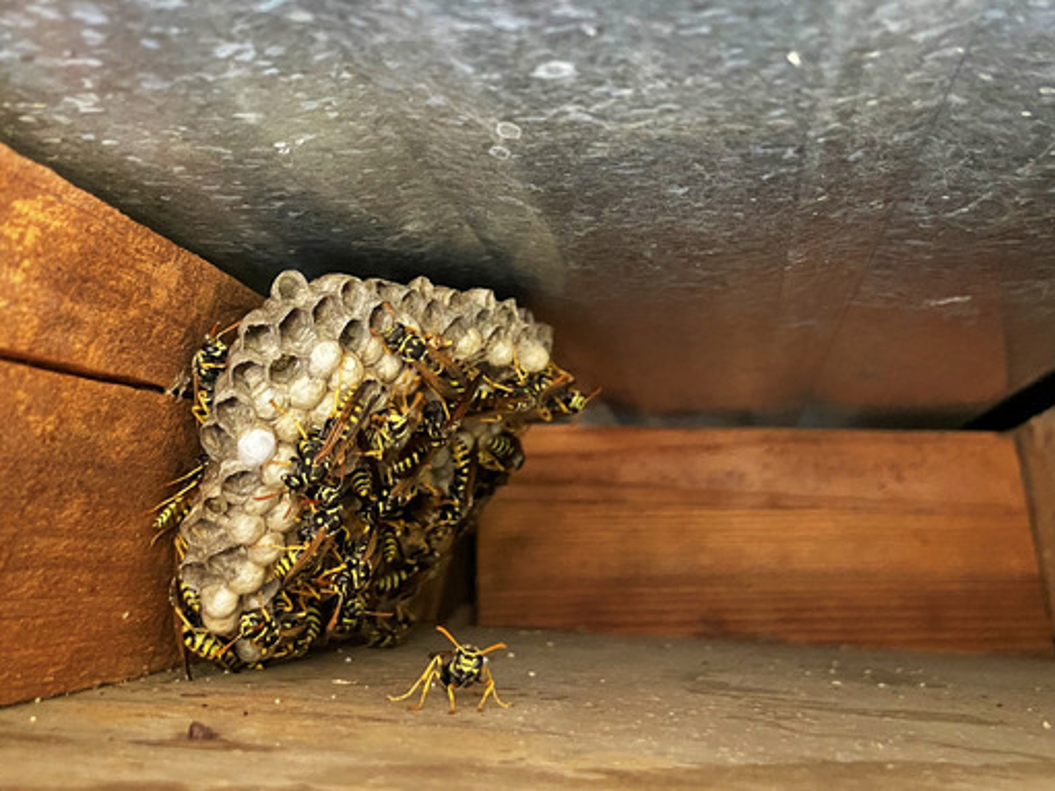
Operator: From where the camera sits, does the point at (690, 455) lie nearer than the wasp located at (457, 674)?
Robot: no
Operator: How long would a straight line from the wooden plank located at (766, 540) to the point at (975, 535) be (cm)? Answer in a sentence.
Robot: I get 6.3 cm.
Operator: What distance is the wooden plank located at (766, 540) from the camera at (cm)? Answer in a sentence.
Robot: It's about 41.4 cm away.
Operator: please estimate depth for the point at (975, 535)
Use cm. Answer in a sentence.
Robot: The depth is 40.7 cm.
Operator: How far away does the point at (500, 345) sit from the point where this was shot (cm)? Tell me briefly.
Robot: About 31.2 cm from the camera.
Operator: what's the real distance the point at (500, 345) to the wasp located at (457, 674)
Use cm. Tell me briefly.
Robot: Looks like 8.4 cm.
